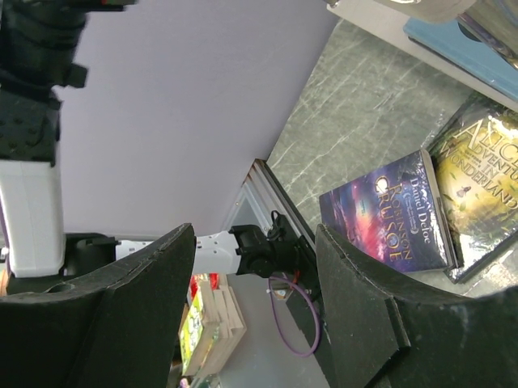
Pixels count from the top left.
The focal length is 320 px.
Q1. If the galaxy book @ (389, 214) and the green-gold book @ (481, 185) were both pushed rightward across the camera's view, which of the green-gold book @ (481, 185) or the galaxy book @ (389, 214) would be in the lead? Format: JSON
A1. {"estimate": "the green-gold book"}

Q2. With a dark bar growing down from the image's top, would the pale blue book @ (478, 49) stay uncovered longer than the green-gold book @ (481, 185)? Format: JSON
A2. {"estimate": "no"}

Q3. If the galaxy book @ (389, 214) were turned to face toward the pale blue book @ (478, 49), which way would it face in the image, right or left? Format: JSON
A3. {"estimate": "right"}

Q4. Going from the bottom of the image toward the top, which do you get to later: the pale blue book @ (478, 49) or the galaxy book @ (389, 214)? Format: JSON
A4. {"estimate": "the pale blue book"}

